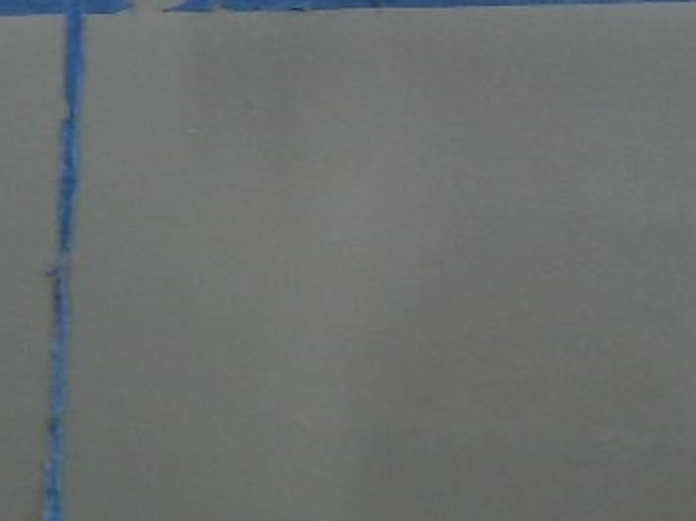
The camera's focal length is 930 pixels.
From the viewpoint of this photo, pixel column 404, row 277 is 34.8 cm away.
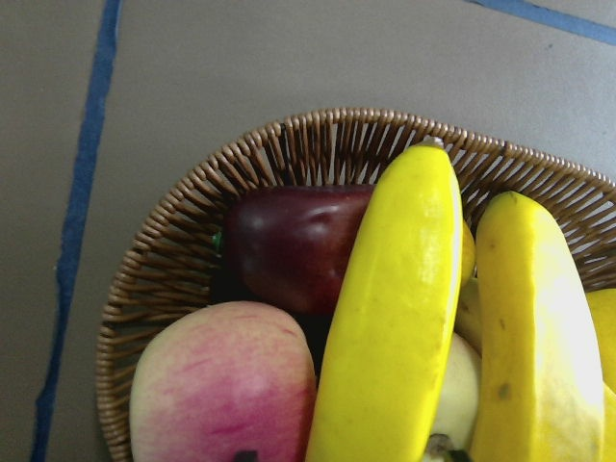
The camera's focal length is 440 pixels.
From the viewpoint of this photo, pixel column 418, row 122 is 20.4 cm away.
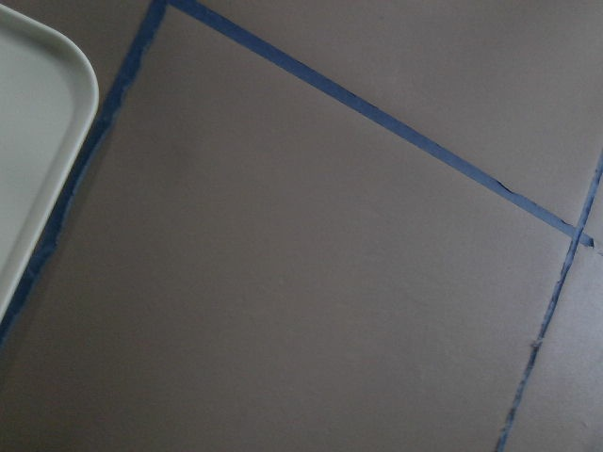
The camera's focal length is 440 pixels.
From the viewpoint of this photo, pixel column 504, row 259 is 37.7 cm away.
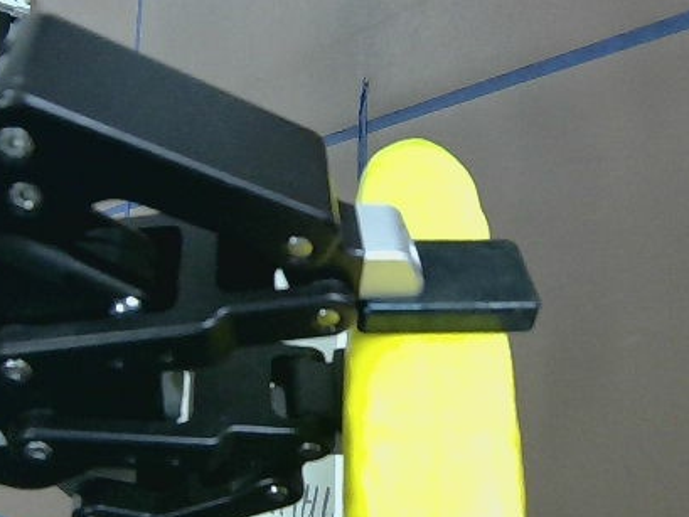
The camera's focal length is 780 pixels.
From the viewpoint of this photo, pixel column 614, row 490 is 41.1 cm away.
